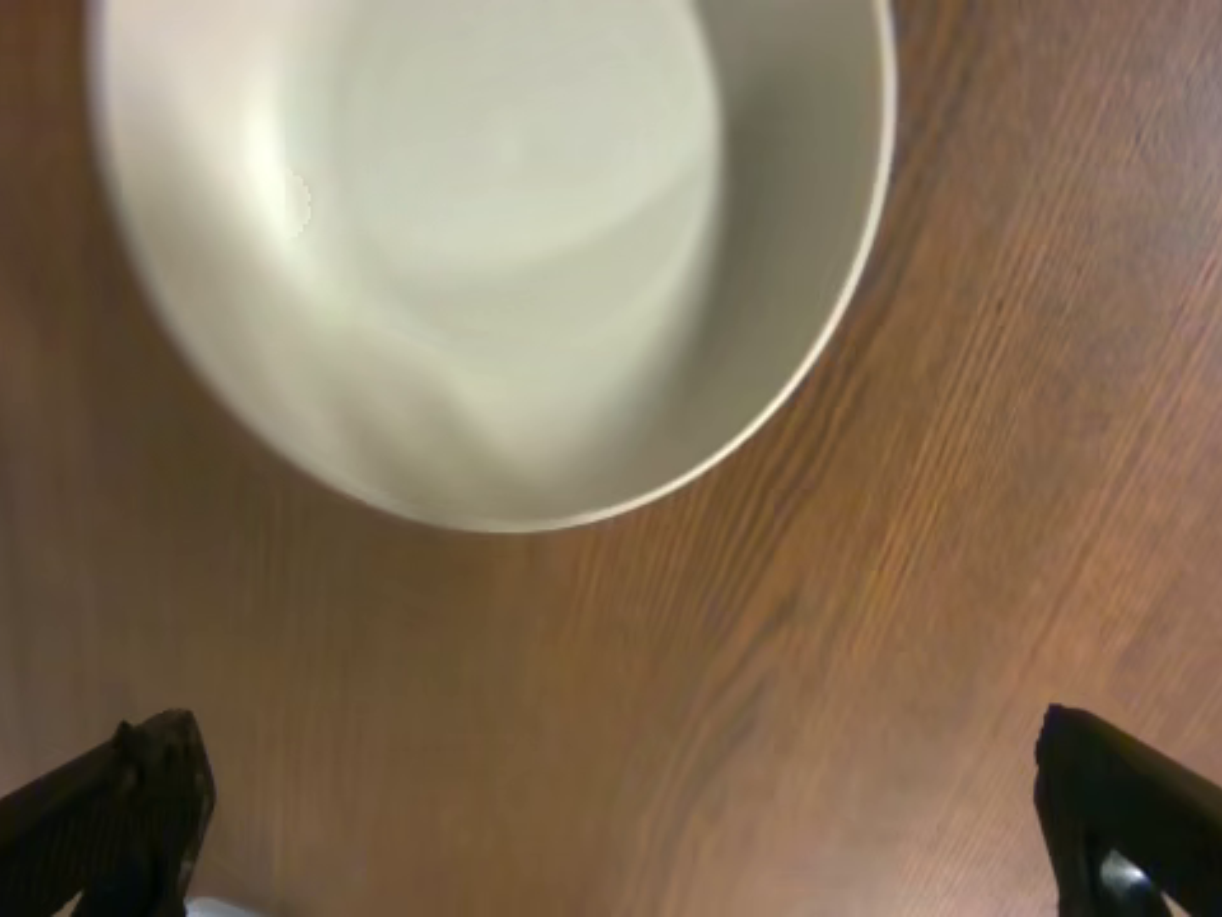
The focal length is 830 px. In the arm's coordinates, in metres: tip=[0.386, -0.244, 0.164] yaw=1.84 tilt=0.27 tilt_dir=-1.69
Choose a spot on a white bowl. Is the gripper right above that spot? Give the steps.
White bowl: at (500, 212)
Where the gripper would land: (741, 402)
Offset right in the picture ~ -0.076 m
Offset up in the picture ~ 0.052 m
Picture right, in the arm's axes = (cos(yaw), sin(yaw)) = (cos(1.84), sin(1.84)) = (-0.266, 0.964)
Picture up, in the arm's axes = (-sin(yaw), cos(yaw)) = (-0.964, -0.266)
Move = offset right * picture right + offset up * picture up = -0.076 * (-0.266, 0.964) + 0.052 * (-0.964, -0.266) = (-0.030, -0.087) m
Target = tip + move = (0.386, -0.244) + (-0.030, -0.087) = (0.356, -0.331) m
Length of the move = sqrt((-0.030)**2 + (-0.087)**2) = 0.092 m
Lined up (within 0.02 m)? 0.092 >= 0.02, so no
